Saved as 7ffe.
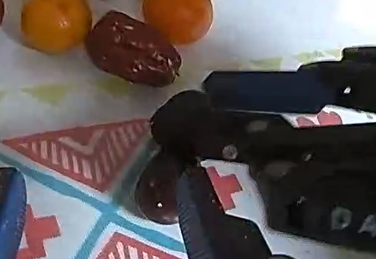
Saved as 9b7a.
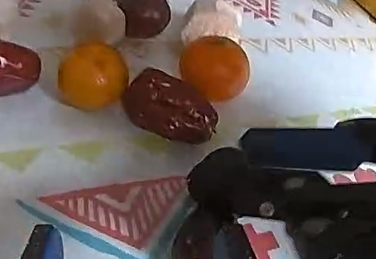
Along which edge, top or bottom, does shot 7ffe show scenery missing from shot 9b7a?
bottom

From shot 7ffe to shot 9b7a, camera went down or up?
up

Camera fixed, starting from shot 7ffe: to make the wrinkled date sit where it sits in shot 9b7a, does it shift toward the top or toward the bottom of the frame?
toward the bottom

